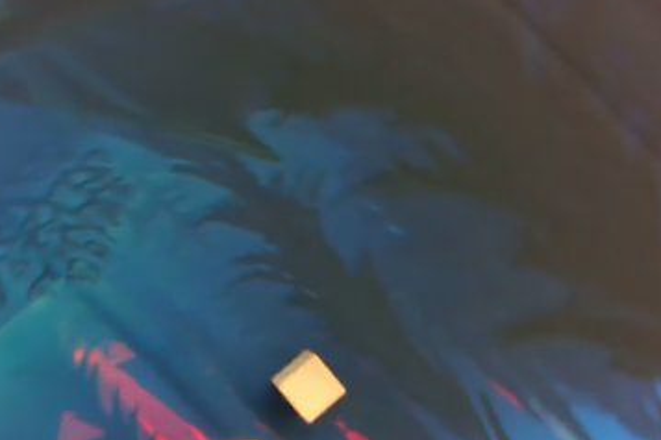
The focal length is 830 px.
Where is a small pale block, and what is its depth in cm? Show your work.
Pixel: (308, 385)
Endpoints: (291, 364), (329, 409)
Size in pixels = sqrt((329 - 291)^2 + (409 - 364)^2) = 59 px
Actual size ≈ 2.4 cm
Distance from the camera = focal length * actual size / size in pixels = 830 * 2.4 / 59 = 33.8 cm
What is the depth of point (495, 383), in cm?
36.1
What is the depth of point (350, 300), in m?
0.356
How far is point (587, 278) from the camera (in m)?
0.364
